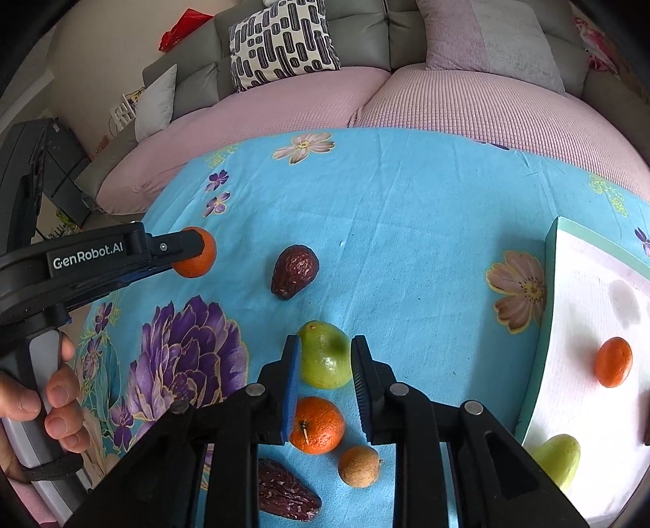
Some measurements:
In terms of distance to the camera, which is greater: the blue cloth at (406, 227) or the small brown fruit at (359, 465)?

Probably the blue cloth.

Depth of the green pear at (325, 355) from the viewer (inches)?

4.8 in.

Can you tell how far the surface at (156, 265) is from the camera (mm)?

Around 119 mm.

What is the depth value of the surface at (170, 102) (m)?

Estimated at 0.863 m.

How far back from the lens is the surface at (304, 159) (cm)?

About 28.6 cm from the camera.

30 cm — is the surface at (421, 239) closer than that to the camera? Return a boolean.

True

